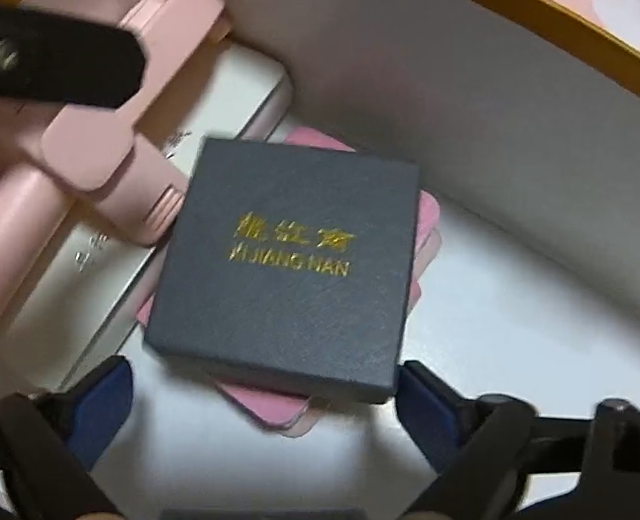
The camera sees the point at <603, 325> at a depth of 0.214 m.
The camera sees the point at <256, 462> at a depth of 0.197 m.
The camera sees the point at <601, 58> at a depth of 0.126 m.
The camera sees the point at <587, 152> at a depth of 0.158 m.
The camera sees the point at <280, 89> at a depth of 0.216 m.
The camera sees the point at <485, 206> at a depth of 0.219 m.
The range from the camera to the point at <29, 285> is 0.178 m.
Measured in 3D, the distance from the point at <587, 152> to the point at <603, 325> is 0.090 m.
